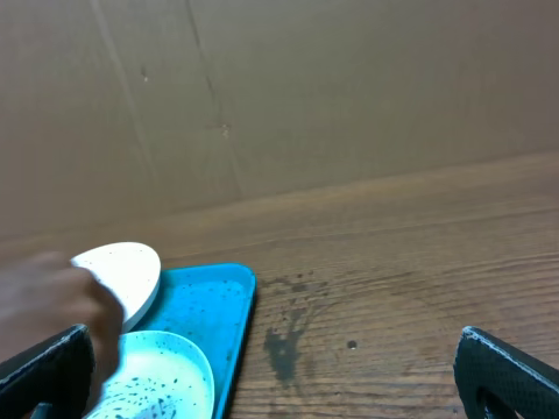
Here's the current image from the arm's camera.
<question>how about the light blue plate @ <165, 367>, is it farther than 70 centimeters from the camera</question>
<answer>no</answer>
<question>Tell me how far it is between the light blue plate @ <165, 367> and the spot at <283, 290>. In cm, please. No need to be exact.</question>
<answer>14</answer>
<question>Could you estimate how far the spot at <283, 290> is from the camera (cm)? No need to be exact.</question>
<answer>41</answer>
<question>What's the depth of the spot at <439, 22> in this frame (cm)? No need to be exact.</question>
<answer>51</answer>
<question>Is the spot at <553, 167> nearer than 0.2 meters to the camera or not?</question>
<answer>no</answer>
